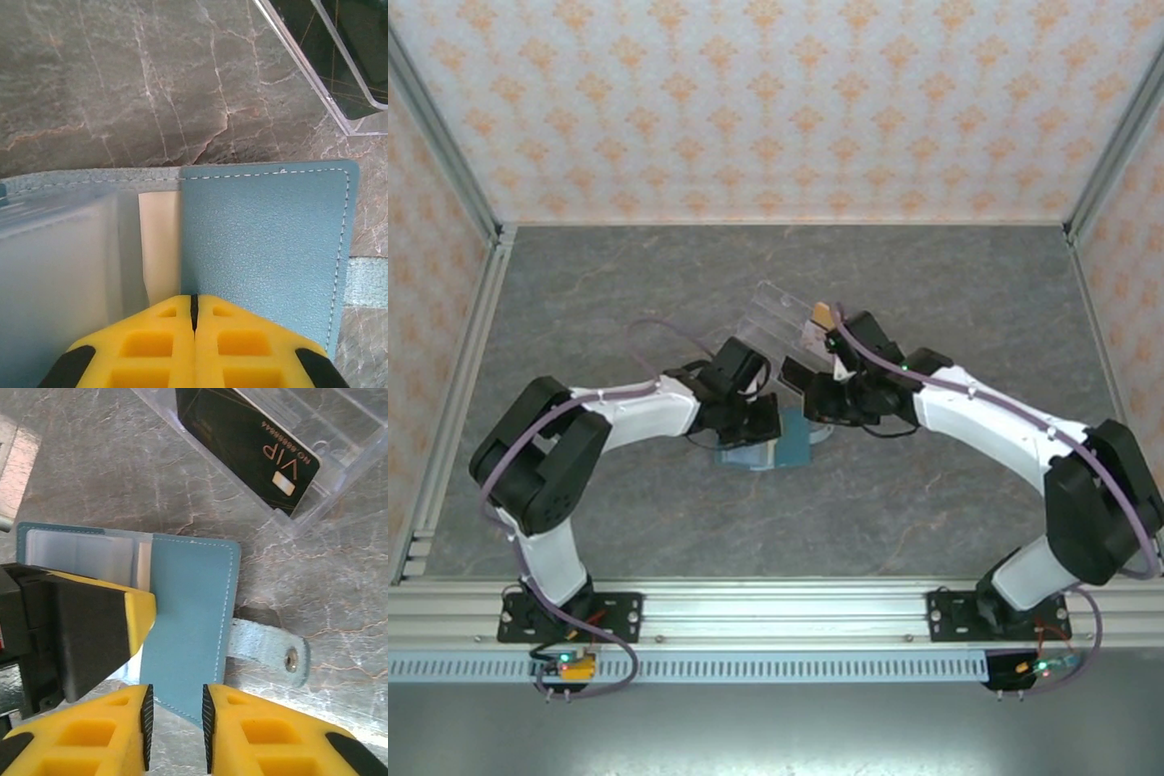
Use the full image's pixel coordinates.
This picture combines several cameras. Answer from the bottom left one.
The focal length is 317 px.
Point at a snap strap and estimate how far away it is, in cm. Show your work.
Position in the image: (271, 650)
Edge pixels: (230, 633), (308, 666)
Size in pixels = sqrt((308 - 230)^2 + (666 - 633)^2) = 85 px
Real size ≈ 4.3 cm
Distance = focal length * real size / size in pixels = 317 * 4.3 / 85 = 16.0 cm
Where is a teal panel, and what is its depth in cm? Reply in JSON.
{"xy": [187, 622], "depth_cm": 18.3}
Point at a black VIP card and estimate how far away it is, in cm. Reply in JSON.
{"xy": [247, 444], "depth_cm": 14.2}
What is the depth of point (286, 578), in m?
0.169
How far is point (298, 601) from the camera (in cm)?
16.8
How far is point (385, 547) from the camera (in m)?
0.149
